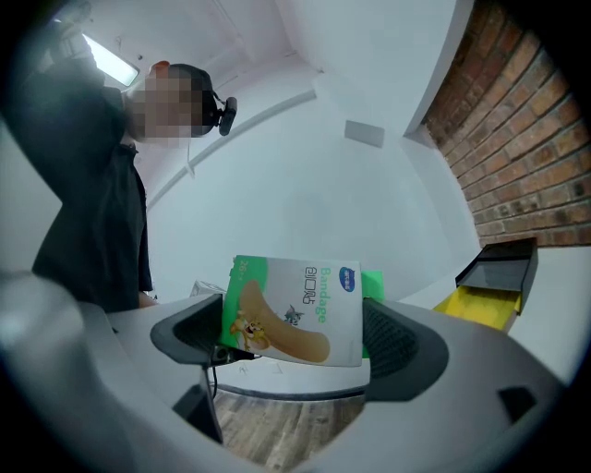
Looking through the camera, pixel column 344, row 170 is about 0.74 metres away.
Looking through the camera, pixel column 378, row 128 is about 0.58 metres away.
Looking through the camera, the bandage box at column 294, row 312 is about 0.08 metres away.
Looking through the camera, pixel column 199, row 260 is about 0.96 metres away.
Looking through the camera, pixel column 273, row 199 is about 0.84 metres away.
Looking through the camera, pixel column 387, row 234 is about 0.64 metres away.
